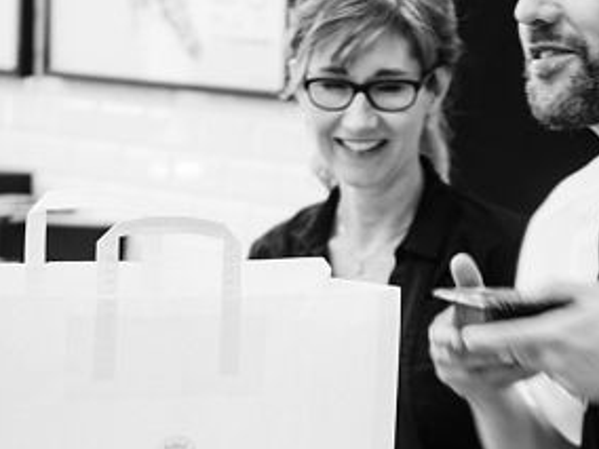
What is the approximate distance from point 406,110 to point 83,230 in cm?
116

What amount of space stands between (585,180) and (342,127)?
1.28 feet

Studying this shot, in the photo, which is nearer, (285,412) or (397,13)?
(285,412)

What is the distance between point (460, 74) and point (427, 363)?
0.99m

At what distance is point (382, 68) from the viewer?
2.59 meters

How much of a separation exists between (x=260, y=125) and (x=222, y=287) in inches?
90.2

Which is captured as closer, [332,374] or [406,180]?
[332,374]

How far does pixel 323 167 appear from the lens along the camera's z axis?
9.00 ft

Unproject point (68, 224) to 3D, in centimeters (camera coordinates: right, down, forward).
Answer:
(-46, 0, 359)

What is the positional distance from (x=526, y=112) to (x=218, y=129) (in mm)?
831

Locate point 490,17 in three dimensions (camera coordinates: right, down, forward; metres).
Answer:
(0.35, -0.38, 3.32)

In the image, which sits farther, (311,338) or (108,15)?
(108,15)

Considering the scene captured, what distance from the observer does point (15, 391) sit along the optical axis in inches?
59.8

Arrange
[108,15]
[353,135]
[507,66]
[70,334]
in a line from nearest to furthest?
[70,334] < [353,135] < [507,66] < [108,15]

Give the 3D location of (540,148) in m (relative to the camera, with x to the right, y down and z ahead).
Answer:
(0.45, -0.14, 3.40)

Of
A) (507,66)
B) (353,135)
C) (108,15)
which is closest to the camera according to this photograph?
(353,135)

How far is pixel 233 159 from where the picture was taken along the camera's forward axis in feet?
12.9

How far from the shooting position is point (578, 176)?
7.81ft

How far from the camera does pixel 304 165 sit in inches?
147

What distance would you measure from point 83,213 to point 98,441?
8.32ft

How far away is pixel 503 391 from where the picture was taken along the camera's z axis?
2132 mm

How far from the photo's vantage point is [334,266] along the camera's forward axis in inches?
103

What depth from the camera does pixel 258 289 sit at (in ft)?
5.26
